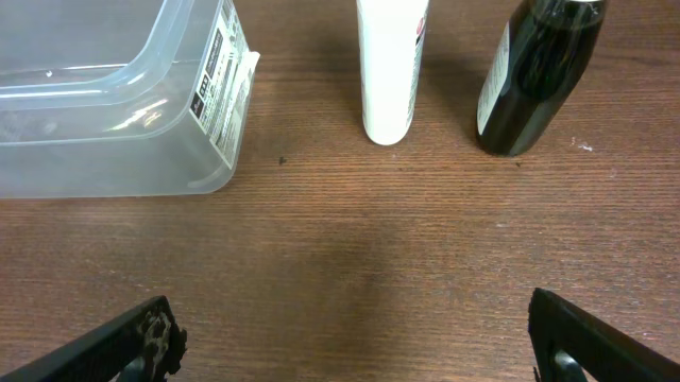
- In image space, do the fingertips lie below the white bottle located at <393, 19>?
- Yes.
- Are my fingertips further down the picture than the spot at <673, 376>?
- No.
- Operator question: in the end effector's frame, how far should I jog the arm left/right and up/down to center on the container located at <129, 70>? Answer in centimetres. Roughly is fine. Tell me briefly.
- It's 7cm left and 6cm up in the gripper's frame.
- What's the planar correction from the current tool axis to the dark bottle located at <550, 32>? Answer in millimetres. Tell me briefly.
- Go 82mm right and 72mm up.
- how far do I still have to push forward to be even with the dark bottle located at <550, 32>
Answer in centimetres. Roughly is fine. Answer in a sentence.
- To be level with the dark bottle located at <550, 32>, the gripper must still advance 7cm.
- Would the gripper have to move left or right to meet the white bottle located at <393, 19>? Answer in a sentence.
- From the hand's current position, the white bottle located at <393, 19> is to the right.
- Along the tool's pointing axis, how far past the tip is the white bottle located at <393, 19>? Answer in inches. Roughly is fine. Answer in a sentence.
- Looking down the gripper's axis, the fingertips are behind the white bottle located at <393, 19> by 3in.
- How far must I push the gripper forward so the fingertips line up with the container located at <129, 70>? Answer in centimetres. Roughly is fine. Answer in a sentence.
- In the pointing direction, the distance still to close between the jaws and the container located at <129, 70> is 5cm.
